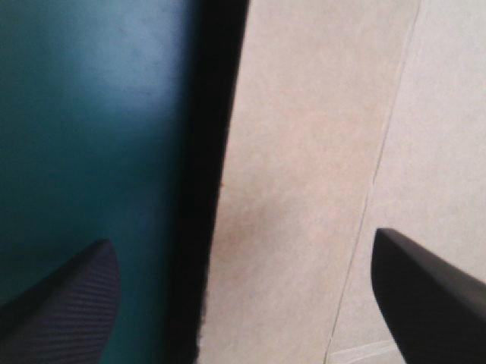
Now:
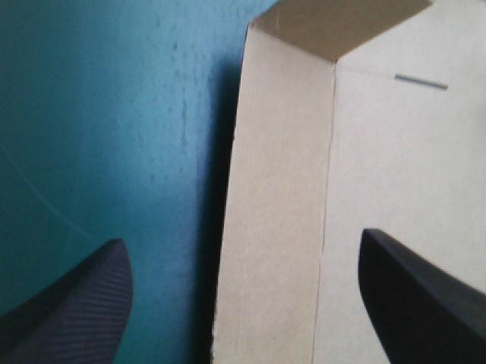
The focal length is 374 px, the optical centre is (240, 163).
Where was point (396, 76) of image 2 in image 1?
out of view
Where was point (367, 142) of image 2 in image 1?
out of view
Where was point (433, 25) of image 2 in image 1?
out of view
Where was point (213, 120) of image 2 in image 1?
out of view
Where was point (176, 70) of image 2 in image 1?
out of view
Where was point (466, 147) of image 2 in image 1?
out of view
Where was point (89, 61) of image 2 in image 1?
out of view
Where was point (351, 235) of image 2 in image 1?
[478, 76]
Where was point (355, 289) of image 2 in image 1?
[455, 157]
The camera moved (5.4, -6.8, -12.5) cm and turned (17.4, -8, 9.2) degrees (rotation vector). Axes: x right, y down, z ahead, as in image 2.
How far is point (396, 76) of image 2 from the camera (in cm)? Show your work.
In image 1: out of view, so can't triangulate
Depth: about 33.8 cm
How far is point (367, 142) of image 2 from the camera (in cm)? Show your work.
In image 1: out of view, so can't triangulate
Depth: about 32.3 cm
